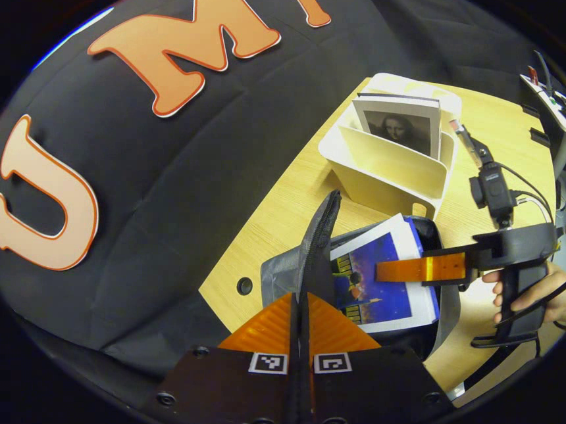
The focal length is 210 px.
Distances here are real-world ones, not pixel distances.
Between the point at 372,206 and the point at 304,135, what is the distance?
344 millimetres

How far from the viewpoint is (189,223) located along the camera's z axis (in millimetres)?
480

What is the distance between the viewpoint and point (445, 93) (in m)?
0.325

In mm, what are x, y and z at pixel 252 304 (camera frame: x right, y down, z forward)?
(-83, 278, 503)

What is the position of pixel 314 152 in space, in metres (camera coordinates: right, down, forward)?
(0.100, -0.213, 0.636)

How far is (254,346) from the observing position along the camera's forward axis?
0.078 m

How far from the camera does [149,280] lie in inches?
17.42

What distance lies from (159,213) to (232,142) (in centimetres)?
24.8

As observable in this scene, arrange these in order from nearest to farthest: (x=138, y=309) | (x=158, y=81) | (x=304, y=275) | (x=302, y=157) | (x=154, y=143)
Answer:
(x=304, y=275) → (x=158, y=81) → (x=154, y=143) → (x=138, y=309) → (x=302, y=157)

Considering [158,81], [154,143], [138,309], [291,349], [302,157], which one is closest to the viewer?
[291,349]

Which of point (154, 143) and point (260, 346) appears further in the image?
point (154, 143)

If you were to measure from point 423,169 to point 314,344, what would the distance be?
15.49 inches

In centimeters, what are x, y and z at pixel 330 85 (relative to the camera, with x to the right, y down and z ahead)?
(15.4, -48.4, 57.3)

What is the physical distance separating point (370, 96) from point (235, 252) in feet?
1.898

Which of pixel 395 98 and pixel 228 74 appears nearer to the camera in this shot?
pixel 395 98

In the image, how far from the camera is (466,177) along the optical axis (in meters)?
0.356

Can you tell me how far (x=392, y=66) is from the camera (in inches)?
25.10

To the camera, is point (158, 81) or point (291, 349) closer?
point (291, 349)

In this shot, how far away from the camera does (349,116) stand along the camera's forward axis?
397mm

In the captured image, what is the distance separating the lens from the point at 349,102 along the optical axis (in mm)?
646

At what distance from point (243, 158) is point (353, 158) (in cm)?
27.0

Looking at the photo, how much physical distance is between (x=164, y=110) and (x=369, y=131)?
1.335ft

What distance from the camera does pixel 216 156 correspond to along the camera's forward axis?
1.461 feet
